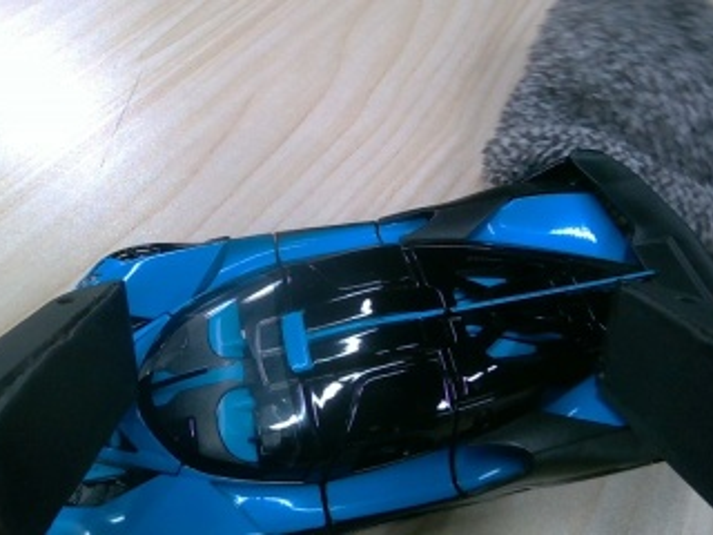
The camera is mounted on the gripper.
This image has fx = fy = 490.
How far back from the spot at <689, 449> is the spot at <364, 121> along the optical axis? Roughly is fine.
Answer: 10 cm.
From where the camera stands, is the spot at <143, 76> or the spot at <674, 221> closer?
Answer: The spot at <674, 221>.
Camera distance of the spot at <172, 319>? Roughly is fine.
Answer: 10 cm.
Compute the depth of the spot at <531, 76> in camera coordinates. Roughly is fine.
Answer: 14 cm.
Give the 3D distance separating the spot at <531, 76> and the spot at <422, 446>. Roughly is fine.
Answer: 11 cm.
